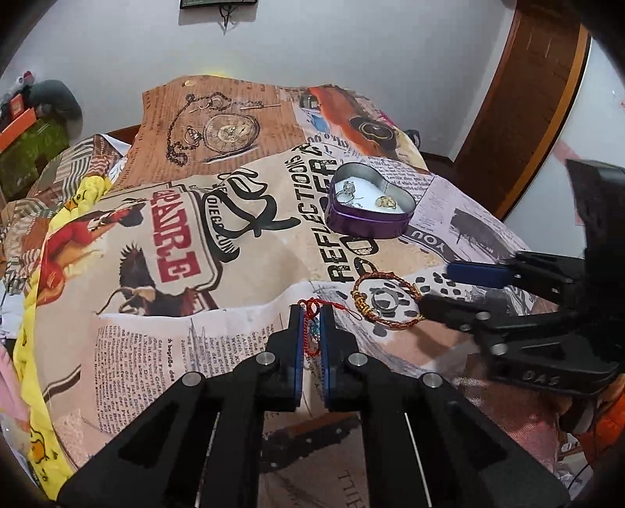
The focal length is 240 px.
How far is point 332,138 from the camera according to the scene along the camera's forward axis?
467mm

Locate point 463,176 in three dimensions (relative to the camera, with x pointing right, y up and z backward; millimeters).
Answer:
(1349, 682, -1785)

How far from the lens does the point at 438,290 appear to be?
20.2 centimetres

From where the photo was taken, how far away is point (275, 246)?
200 millimetres

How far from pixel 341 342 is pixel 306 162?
249 mm

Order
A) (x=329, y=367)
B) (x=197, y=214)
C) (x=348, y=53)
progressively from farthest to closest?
(x=348, y=53)
(x=197, y=214)
(x=329, y=367)

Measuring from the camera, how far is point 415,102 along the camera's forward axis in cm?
140.6

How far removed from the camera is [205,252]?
8.18 inches

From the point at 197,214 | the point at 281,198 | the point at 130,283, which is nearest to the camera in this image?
the point at 130,283

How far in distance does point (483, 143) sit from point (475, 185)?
0.381m

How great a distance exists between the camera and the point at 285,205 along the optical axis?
0.794 ft

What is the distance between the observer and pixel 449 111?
4.919 feet

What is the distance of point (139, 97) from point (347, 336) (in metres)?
1.536

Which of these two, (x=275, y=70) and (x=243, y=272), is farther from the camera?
(x=275, y=70)

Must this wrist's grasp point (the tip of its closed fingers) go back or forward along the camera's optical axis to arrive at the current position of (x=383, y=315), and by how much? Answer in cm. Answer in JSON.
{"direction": "forward", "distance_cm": 4.1}

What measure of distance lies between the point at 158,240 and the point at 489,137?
7.237 feet

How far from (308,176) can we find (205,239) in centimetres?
14.0

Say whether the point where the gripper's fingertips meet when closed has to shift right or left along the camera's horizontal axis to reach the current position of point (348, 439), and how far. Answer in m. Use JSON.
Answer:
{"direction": "right", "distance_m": 0.019}

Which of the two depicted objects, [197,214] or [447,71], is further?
[447,71]

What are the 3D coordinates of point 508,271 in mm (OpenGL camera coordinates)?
(146, -15, -135)

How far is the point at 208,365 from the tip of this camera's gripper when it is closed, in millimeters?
78

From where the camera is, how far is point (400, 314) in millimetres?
173

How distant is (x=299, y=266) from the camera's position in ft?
0.604

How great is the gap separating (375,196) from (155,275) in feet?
0.769

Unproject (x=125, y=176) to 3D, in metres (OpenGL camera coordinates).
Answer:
(-0.375, 0.152, -0.355)

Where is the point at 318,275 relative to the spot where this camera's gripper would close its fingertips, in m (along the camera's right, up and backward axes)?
(0.004, 0.017, -0.051)

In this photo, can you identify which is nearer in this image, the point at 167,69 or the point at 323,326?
the point at 323,326
